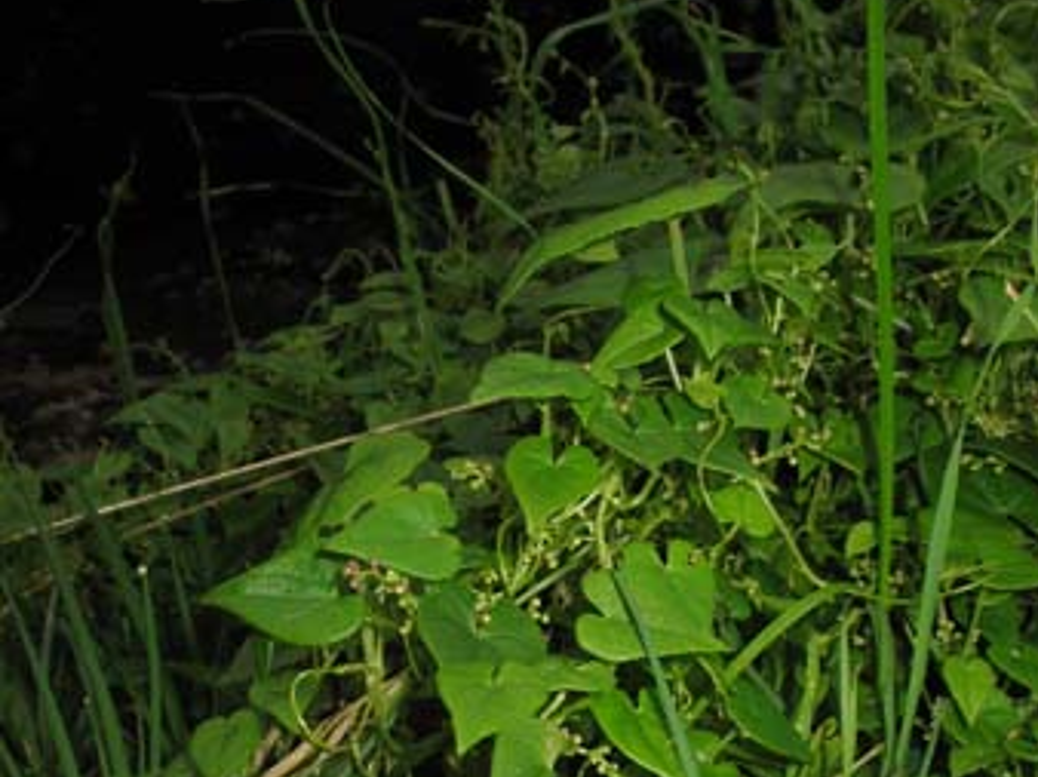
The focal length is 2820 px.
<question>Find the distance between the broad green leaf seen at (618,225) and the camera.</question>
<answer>Roughly 95.8 centimeters</answer>
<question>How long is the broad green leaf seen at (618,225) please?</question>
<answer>Roughly 8.7 centimeters</answer>
